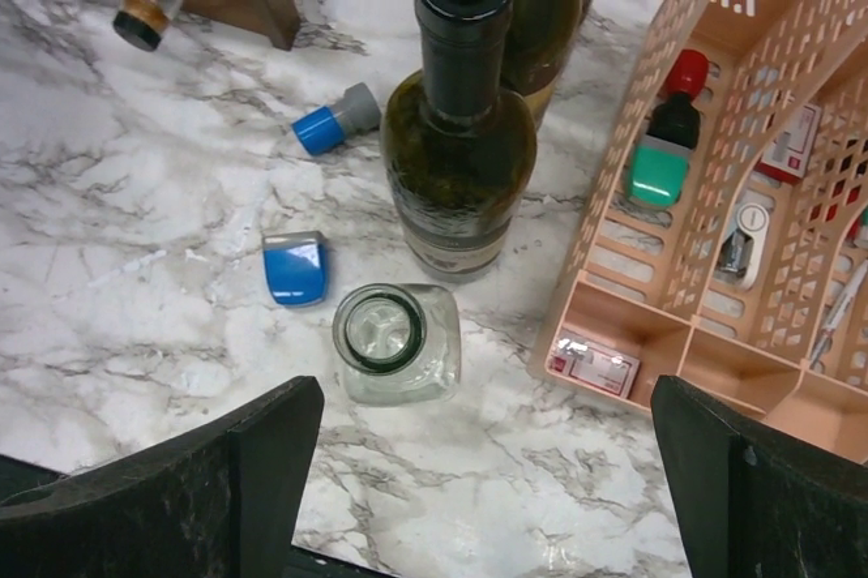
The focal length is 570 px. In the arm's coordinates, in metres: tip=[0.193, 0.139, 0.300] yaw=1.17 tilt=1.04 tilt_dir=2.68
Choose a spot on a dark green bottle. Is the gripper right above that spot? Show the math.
Dark green bottle: pixel (457, 123)
Where the gripper would land: (469, 403)
Offset right in the picture: about -0.009 m
Offset up in the picture: about 0.105 m
Picture right, in the arm's axes = (cos(yaw), sin(yaw)) = (cos(1.17), sin(1.17)) = (0.390, 0.921)
Picture up, in the arm's axes = (-sin(yaw), cos(yaw)) = (-0.921, 0.390)
Move = offset right * picture right + offset up * picture up = -0.009 * (0.390, 0.921) + 0.105 * (-0.921, 0.390) = (-0.100, 0.033) m
Target = tip + move = (0.193, 0.139) + (-0.100, 0.033) = (0.093, 0.172) m
Distance to move = sqrt((-0.100)^2 + 0.033^2) = 0.105 m
Lined up (within 0.02 m)? 0.105 >= 0.02, so no
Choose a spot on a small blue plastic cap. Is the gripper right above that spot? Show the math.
Small blue plastic cap: pixel (319, 131)
Where the gripper would land: (469, 403)
Offset right in the picture: about -0.112 m
Offset up in the picture: about 0.200 m
Picture right, in the arm's axes = (cos(yaw), sin(yaw)) = (cos(1.17), sin(1.17)) = (0.390, 0.921)
Picture up, in the arm's axes = (-sin(yaw), cos(yaw)) = (-0.921, 0.390)
Move = offset right * picture right + offset up * picture up = -0.112 * (0.390, 0.921) + 0.200 * (-0.921, 0.390) = (-0.228, -0.025) m
Target = tip + move = (0.193, 0.139) + (-0.228, -0.025) = (-0.035, 0.114) m
Distance to move = sqrt((-0.228)^2 + (-0.025)^2) = 0.229 m
Lined up (within 0.02 m)? 0.229 >= 0.02, so no
